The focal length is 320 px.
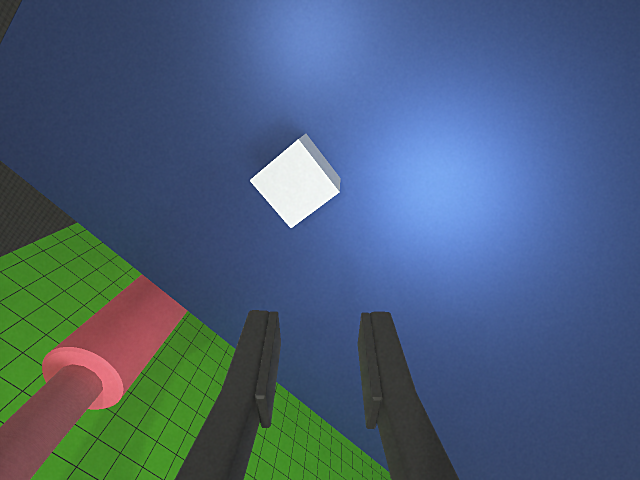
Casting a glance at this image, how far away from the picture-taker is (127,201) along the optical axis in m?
0.287

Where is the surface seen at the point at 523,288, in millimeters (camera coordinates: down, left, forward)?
(44, -183, 292)

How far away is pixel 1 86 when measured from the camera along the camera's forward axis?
10.11 inches

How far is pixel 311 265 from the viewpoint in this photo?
0.299m

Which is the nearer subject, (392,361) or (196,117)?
(392,361)

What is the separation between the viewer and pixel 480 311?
305 millimetres

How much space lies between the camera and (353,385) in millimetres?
352

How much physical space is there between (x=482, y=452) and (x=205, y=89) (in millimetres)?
474

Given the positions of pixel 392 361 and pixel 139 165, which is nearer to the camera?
pixel 392 361

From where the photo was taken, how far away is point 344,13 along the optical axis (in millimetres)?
221

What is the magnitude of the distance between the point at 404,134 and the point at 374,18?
8.0 centimetres

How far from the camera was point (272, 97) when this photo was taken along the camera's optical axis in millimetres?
245

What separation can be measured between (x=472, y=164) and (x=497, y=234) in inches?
2.59

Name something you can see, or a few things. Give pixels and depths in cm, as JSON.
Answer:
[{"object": "cube", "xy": [297, 181], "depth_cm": 22.4}]

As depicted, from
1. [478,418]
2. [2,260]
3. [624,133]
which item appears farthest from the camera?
[2,260]

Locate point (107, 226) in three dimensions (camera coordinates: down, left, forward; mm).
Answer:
(-12, 195, 299)

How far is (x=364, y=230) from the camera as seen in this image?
282mm

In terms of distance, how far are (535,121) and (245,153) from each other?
0.221 m
